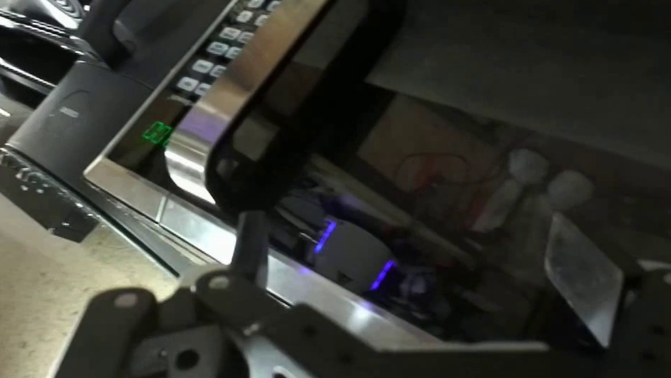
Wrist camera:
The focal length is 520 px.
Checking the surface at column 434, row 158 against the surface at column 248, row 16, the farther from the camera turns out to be the surface at column 248, row 16.
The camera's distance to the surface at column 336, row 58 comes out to 13.4in.
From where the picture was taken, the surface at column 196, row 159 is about 10.7in away.
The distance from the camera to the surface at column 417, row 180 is 13.1in.
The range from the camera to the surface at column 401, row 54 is 15.2in.
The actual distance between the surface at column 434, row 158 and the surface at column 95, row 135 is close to 14.4in.
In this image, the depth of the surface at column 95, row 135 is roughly 20.8in.
